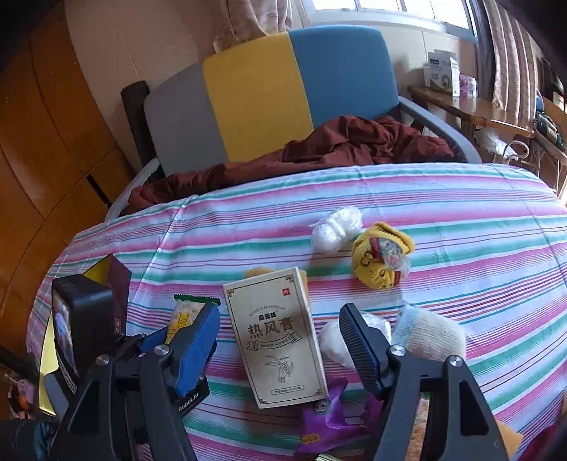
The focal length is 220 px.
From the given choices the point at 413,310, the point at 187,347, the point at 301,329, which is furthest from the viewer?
the point at 413,310

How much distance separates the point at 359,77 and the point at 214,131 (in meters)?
0.63

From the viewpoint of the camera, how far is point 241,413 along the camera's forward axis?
0.15 metres

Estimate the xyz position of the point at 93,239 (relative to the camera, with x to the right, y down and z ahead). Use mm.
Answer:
(-600, -24, 514)

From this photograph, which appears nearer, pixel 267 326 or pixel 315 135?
pixel 267 326

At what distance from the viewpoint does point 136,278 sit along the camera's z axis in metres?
0.31

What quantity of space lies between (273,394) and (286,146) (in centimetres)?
56.6

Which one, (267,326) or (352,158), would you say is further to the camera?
(352,158)

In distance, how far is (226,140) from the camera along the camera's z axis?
0.83 m

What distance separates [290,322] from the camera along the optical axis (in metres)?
0.13

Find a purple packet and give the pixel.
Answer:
[330,422]

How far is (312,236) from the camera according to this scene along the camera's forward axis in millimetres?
236

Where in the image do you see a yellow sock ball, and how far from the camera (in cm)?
[379,259], 17.3 cm

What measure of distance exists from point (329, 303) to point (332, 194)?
7.00 inches

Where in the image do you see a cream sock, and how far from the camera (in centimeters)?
(429, 330), 12.9 centimeters

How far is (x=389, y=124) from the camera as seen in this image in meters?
0.48

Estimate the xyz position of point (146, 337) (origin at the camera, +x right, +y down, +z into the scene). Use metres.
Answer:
(-0.139, 0.094, 0.184)

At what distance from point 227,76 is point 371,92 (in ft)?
1.87

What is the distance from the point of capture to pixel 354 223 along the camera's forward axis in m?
0.24

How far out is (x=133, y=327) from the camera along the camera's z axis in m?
0.25
